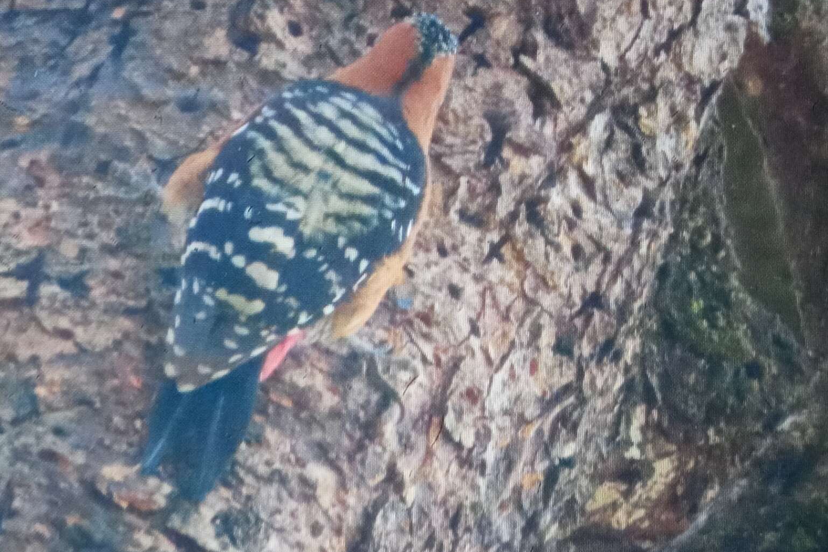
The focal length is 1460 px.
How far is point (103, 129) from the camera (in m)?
0.475
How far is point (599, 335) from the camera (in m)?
0.525
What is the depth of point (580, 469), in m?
0.528
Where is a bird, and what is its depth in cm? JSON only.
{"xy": [292, 234], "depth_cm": 45.7}
